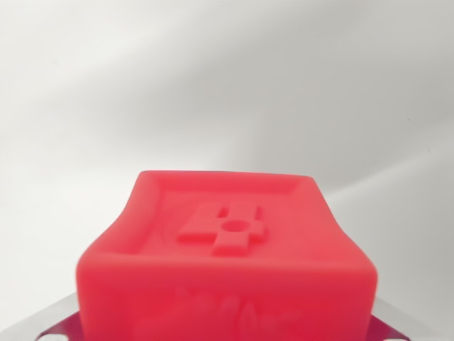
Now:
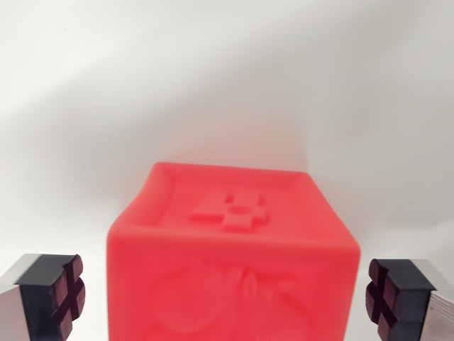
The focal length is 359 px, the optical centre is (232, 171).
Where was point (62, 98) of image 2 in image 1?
[139, 85]
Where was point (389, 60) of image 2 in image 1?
[359, 62]
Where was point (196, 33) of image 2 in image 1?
[231, 43]
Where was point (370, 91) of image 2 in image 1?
[346, 83]
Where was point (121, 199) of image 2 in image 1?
[174, 156]
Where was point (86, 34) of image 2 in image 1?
[158, 42]
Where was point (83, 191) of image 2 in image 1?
[148, 150]
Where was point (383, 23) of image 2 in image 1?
[355, 38]
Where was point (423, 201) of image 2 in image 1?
[383, 160]
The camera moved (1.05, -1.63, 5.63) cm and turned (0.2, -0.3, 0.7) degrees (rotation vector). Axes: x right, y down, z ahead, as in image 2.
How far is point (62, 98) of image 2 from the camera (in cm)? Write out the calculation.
In image 1: (139, 85)
Lens distortion: small
Without the rotation = (139, 85) rotated by (-0.2, 0.3, -0.7) degrees = (140, 88)
Parallax in x = 140 - 62 = 78 px
Pixels from centre = 140 - 232 = -92 px
Depth = (focal length * move right - pixels from centre * move ahead) / parallax = (359 * 1.05 - (-92) * 5.63) / 78 = (376.95 - (-517.96)) / 78 = 894.91 / 78 = 11.5 cm
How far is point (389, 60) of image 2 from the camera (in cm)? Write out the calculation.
In image 1: (359, 62)
Lens distortion: small
Without the rotation = (359, 62) rotated by (-0.2, 0.3, -0.7) degrees = (360, 62)
Parallax in x = 360 - 389 = -29 px
Pixels from centre = 360 - 232 = 128 px
Depth = (focal length * move right - pixels from centre * move ahead) / parallax = (359 * 1.05 - 128 * 5.63) / (-29) = (376.95 - 720.64) / (-29) = -343.69 / (-29) = 11.9 cm
